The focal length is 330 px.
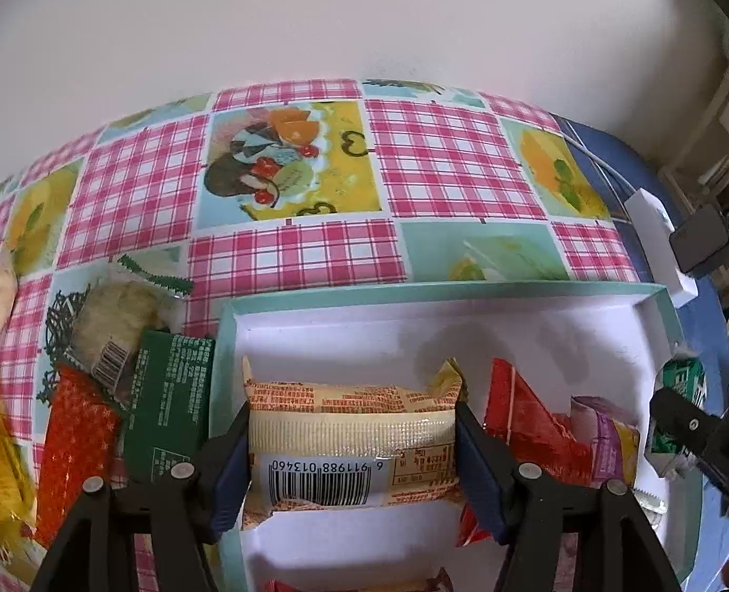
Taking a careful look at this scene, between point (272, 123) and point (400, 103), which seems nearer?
point (272, 123)

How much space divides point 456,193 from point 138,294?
20.8 cm

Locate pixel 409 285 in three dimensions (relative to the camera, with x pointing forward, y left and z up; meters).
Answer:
(0.142, -0.020, 0.004)

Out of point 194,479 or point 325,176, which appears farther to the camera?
point 325,176

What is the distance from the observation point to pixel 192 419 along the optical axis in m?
0.110

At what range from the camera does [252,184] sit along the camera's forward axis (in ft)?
0.646

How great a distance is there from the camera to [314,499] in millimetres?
84

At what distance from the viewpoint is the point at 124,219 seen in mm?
179

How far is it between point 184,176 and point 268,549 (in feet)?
0.769

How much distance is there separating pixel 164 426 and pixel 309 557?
0.284 ft

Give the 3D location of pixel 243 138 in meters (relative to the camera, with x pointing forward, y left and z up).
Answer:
(0.210, 0.088, 0.119)

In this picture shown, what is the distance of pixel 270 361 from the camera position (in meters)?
0.148

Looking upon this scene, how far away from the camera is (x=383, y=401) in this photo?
10.1cm

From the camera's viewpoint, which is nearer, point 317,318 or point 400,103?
point 317,318

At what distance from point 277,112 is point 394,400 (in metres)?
0.231

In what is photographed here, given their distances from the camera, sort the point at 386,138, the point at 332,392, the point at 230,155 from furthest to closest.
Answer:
the point at 386,138, the point at 230,155, the point at 332,392

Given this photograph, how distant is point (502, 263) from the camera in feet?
0.631

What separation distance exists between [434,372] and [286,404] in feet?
0.271

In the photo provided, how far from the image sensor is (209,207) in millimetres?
187

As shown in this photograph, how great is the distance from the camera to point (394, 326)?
0.528ft

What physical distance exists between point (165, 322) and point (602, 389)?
258mm

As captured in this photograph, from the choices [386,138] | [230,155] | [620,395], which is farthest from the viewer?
[386,138]

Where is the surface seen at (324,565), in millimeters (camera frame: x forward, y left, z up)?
(107, 17, -120)
